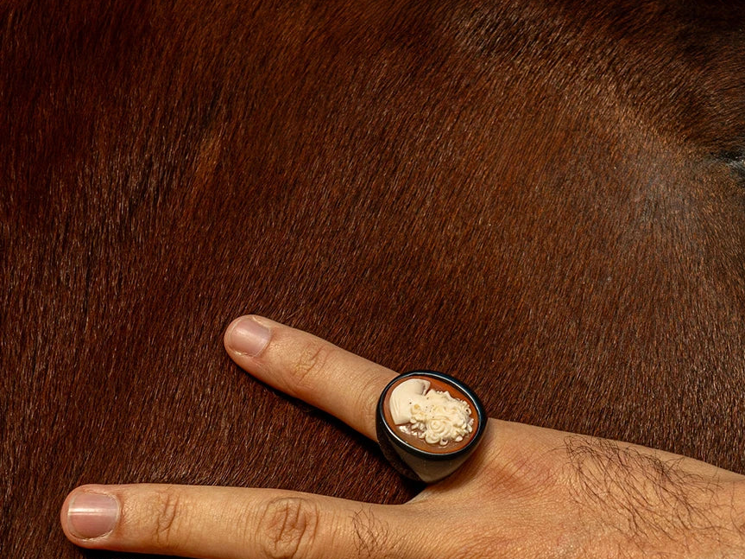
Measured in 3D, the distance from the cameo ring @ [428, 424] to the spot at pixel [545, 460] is 3.1 centimetres.
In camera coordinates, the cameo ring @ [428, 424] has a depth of 32.5 centimetres.
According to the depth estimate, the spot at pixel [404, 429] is 32.5 centimetres from the camera.
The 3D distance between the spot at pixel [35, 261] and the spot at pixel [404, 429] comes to 10.8 centimetres.
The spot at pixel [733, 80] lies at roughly 38.5 centimetres from the camera.
